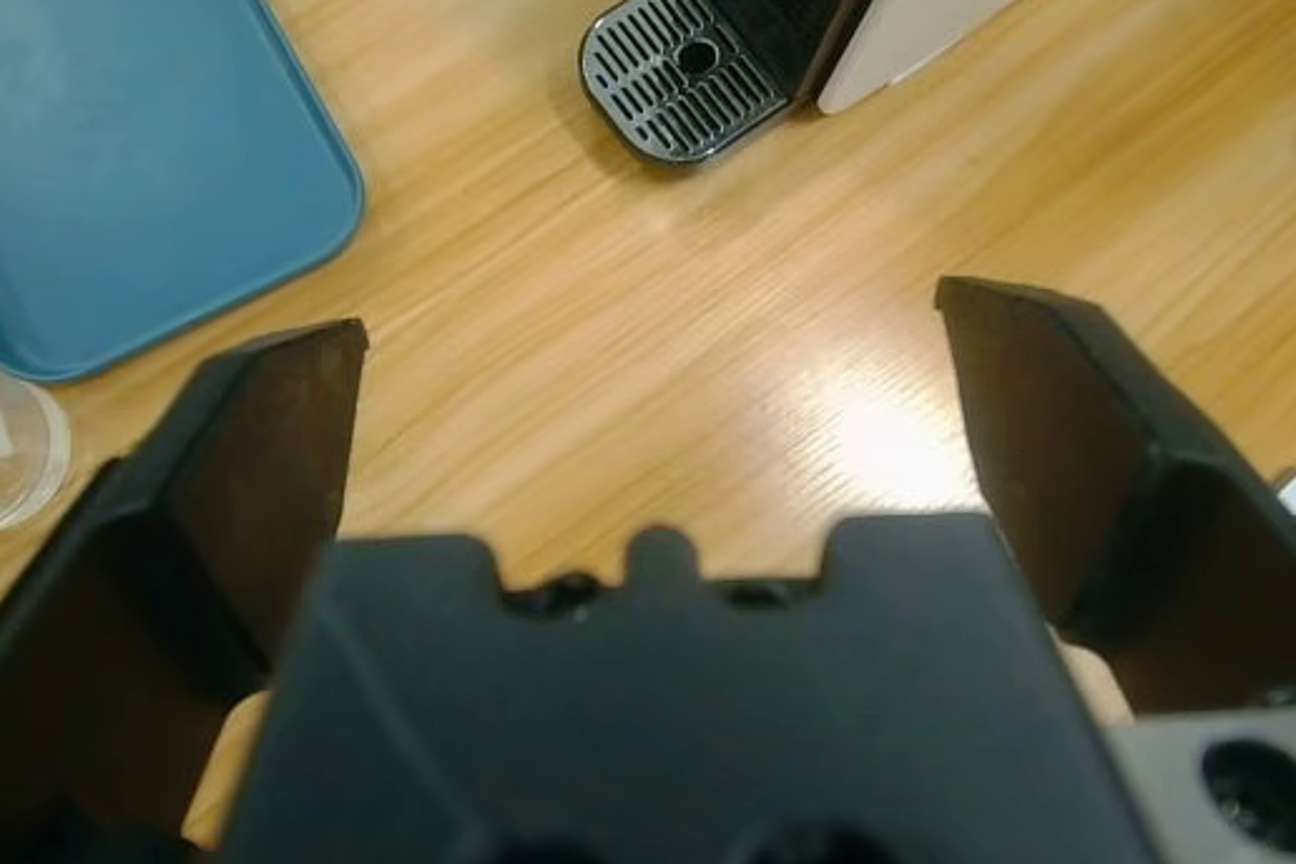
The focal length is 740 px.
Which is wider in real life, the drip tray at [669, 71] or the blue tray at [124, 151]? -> blue tray
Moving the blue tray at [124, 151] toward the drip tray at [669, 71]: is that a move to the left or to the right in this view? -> right
